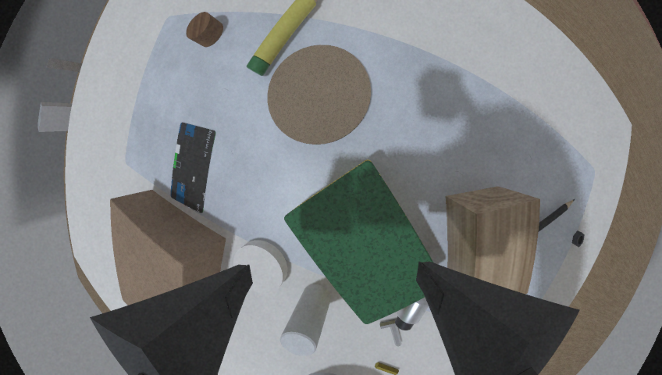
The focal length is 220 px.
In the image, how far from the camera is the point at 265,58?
6.15 inches

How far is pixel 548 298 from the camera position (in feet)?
0.512

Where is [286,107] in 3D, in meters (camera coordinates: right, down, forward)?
(-0.036, -0.065, 0.171)

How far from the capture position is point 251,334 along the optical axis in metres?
0.223

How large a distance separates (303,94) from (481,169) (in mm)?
158

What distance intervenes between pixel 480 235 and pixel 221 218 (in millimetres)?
217

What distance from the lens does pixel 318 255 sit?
15.2cm

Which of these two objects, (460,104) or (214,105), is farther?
(214,105)

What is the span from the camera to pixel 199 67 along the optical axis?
182 mm

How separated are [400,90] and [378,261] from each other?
0.425 feet

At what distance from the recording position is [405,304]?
147mm

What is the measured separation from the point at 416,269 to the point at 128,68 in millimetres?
442

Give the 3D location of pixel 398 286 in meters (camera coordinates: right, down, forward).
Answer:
(0.049, 0.072, 0.146)

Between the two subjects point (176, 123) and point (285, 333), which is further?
point (176, 123)

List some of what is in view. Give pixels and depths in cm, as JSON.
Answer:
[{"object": "coaster", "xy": [318, 94], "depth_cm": 16.5}, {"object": "card", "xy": [192, 165], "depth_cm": 19.8}, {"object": "block", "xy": [493, 236], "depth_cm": 10.8}, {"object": "plug", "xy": [411, 315], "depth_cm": 16.0}, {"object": "cap", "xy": [263, 265], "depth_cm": 18.5}, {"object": "hex key", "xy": [393, 330], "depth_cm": 18.4}]

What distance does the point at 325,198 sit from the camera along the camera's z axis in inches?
5.71

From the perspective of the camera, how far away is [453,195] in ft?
0.522
